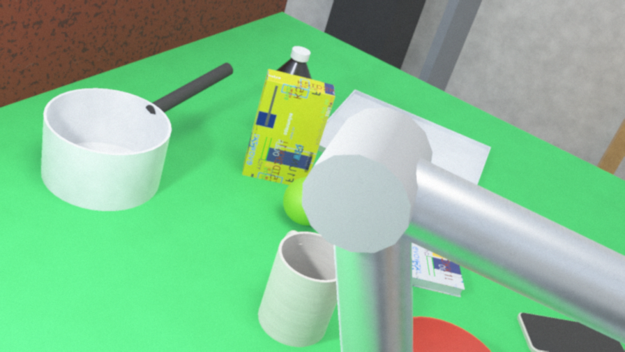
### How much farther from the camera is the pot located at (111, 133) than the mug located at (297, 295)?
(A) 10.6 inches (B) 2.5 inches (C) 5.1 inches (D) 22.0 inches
A

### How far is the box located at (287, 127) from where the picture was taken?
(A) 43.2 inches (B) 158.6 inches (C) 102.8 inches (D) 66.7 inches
A

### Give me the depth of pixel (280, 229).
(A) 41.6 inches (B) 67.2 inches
A

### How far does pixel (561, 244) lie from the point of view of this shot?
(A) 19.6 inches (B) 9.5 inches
A

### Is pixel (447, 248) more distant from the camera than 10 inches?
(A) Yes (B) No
A

